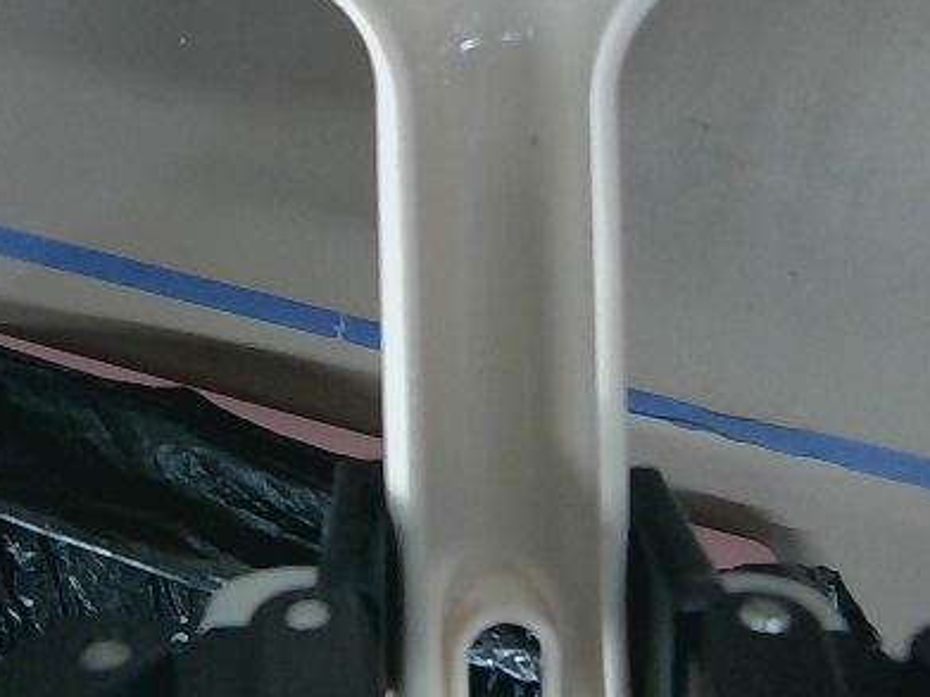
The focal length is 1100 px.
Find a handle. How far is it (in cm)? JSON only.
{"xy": [498, 148], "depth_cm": 14.4}
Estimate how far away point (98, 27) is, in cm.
33.6
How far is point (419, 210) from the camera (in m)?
0.14
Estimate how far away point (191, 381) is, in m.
0.36
